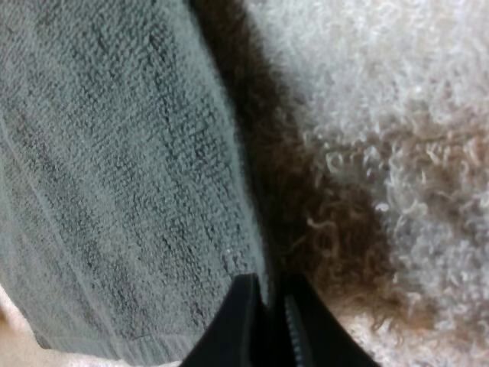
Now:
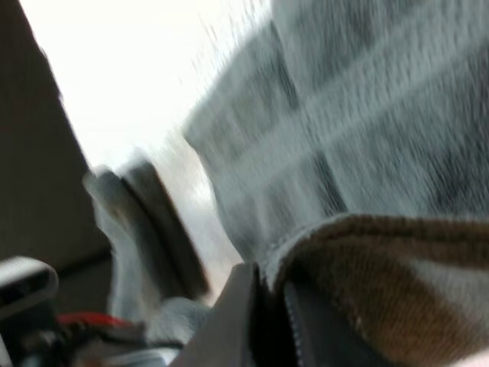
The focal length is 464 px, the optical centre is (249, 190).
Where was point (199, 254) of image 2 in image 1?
out of view
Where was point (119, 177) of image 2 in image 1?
out of view
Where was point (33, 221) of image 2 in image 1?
out of view
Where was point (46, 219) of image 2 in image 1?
out of view
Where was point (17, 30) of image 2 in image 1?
out of view
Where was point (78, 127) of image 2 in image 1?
out of view
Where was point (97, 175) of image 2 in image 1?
out of view
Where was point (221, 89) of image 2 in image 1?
out of view
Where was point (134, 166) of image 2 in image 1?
out of view
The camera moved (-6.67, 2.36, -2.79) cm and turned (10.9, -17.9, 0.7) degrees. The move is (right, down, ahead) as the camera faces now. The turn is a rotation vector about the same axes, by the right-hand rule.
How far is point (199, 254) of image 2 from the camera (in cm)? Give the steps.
Same point in image 1: out of view, so can't triangulate
Depth: about 44.1 cm
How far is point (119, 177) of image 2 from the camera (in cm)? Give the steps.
Same point in image 1: out of view, so can't triangulate
Depth: about 45.6 cm
